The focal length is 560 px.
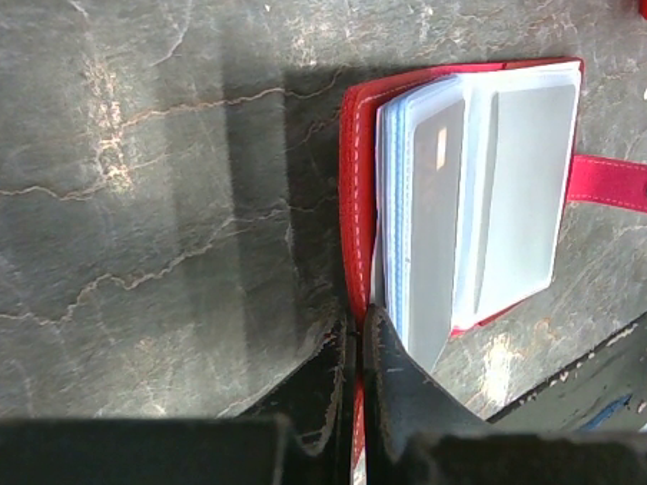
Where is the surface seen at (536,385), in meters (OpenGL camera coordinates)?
(0.115, -0.078, -0.295)

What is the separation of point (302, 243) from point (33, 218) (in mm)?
71

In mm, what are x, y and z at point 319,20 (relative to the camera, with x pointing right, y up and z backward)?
(-1, 58, -147)

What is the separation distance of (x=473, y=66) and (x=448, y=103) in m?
0.04

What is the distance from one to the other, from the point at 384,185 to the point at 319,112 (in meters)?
0.04

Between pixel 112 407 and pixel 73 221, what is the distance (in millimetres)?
49

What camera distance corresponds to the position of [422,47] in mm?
172

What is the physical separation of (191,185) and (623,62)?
8.64 inches

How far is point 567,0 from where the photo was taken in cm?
21.3

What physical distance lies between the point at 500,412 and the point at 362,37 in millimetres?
201

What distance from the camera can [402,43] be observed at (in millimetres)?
167

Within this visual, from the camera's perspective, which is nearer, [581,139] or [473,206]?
[473,206]

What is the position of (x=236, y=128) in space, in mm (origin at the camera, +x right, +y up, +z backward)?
(-21, 28, -142)

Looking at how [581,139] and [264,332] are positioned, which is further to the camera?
[581,139]

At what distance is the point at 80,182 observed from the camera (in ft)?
0.40

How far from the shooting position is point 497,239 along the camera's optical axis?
20.6cm

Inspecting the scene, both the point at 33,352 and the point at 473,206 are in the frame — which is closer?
the point at 33,352

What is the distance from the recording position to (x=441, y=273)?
0.16m

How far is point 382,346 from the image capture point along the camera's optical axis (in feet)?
0.37

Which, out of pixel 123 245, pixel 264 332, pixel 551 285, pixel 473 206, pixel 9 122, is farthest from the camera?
pixel 551 285

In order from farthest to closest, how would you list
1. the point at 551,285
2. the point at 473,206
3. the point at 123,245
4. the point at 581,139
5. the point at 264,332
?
the point at 551,285 > the point at 581,139 > the point at 473,206 > the point at 264,332 > the point at 123,245

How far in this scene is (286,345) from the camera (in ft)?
0.57

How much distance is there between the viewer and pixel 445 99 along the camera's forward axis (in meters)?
0.14
